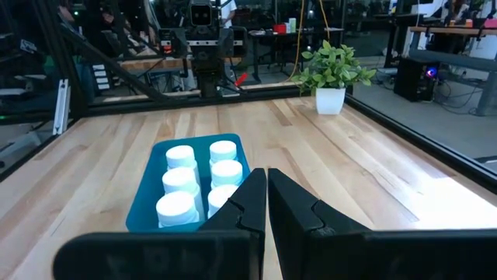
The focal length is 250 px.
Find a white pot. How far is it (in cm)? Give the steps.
Location: (330, 96)
Edges: (316, 101), (343, 101)
Size in the image = 343 − 316 = 27 px
Physical size ≈ 6.1 cm
Distance from the camera = focal length × physical size / size in the image = 250 × 6.1 / 27 = 56.5 cm
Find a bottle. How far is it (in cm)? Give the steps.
Location: (175, 206)
Edges: (156, 211), (194, 205)
Size in the image = √((194 − 156)² + (211 − 205)²) = 38 px
Physical size ≈ 3.3 cm
Distance from the camera = focal length × physical size / size in the image = 250 × 3.3 / 38 = 21.7 cm
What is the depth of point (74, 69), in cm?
63.1
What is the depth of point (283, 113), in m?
0.640
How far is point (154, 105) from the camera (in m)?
0.706
